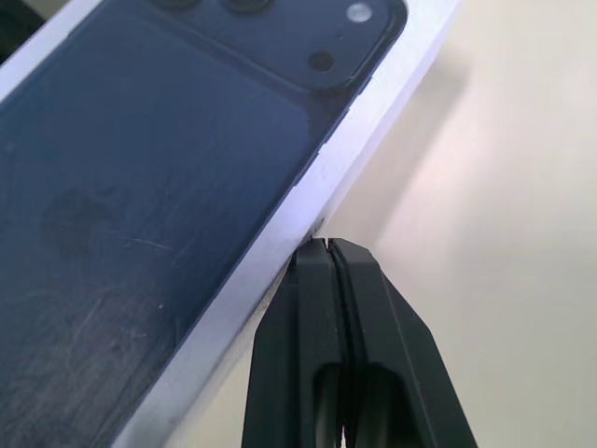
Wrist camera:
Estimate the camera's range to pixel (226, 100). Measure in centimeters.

9.5 cm.

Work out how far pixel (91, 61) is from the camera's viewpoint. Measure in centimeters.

9.9 cm.

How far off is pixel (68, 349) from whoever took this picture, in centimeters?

8.2 cm.

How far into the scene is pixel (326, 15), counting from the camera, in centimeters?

9.9 cm.

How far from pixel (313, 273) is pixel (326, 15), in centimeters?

7.0 cm.

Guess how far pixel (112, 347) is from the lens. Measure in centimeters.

8.2 cm.

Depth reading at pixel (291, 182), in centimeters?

9.0 cm.

